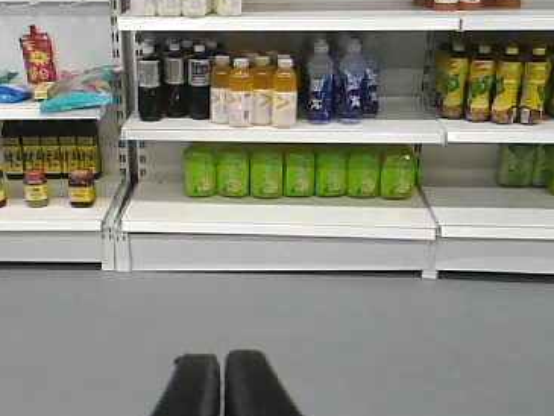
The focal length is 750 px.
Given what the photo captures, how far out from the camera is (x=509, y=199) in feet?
7.56

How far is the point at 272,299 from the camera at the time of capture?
6.692 feet

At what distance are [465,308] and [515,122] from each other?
0.54 metres

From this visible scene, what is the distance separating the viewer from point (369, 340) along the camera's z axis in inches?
73.64

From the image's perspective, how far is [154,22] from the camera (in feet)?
6.38

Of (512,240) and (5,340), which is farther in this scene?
(512,240)

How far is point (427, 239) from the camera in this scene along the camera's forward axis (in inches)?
83.38

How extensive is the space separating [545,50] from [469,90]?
216 mm

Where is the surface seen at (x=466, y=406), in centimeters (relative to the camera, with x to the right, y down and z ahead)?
(40.4, 42.7, 165.5)

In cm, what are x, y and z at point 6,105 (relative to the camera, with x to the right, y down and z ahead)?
(-75.6, -28.8, 206.0)

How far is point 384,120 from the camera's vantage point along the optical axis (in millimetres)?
2168

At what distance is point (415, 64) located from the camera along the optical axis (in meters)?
2.34

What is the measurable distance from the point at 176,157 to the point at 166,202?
0.21 meters

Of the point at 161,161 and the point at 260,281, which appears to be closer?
the point at 260,281

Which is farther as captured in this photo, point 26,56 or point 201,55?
point 26,56

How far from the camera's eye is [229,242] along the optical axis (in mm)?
2124

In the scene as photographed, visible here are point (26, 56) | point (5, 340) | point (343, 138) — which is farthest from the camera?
point (26, 56)

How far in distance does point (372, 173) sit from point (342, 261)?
29.0 cm

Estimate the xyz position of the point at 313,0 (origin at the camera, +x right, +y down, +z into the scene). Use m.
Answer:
(0.105, -0.618, 2.272)

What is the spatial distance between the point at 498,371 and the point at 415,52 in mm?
1014

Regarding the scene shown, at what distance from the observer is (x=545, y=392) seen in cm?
171.1

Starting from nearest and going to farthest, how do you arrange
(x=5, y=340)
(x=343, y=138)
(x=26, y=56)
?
(x=5, y=340) < (x=343, y=138) < (x=26, y=56)

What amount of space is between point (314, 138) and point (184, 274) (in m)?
0.54
